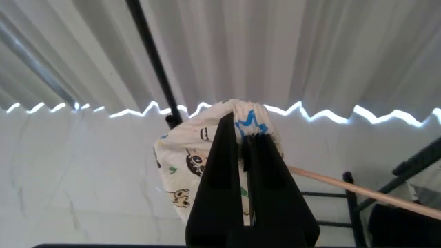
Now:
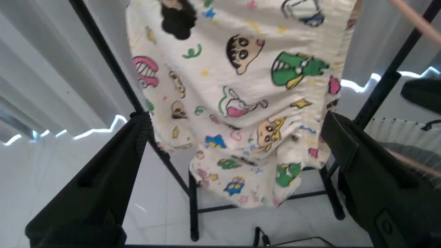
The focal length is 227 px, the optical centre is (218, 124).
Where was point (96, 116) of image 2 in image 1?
[132, 99]
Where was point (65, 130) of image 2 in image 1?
[103, 107]
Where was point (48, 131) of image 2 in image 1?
[88, 105]
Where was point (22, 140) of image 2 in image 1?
[65, 109]
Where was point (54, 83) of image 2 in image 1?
[101, 62]
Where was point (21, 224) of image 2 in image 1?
[53, 187]
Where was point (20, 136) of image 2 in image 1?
[64, 105]
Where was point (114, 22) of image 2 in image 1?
[165, 13]
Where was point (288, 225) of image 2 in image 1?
out of view
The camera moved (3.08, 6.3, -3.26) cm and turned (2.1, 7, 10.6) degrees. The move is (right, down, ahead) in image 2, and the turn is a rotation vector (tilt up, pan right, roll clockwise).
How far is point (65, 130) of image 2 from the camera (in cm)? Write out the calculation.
Match in image 1: (103, 107)
Lens distortion: small
With the camera's turn undone = (103, 107) rotated by (-2.1, -7, -10.6) degrees = (65, 140)
Shift in y = 140 - 130 = 10 px
Pixels from centre = 140 - 124 = 16 px
Depth = (focal length * move down - pixels from centre * move ahead) / shift = (227 * 6.3 - 16 * (-3.26)) / 10 = (1430.1 - (-52.16)) / 10 = 1482.26 / 10 = 148.2 cm
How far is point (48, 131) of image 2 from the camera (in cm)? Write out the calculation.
Match in image 1: (88, 105)
Lens distortion: small
With the camera's turn undone = (88, 105) rotated by (-2.1, -7, -10.6) degrees = (48, 141)
Shift in y = 141 - 131 = 10 px
Pixels from centre = 141 - 124 = 17 px
Depth = (focal length * move down - pixels from centre * move ahead) / shift = (227 * 6.3 - 17 * (-3.26)) / 10 = (1430.1 - (-55.42)) / 10 = 1485.52 / 10 = 148.6 cm
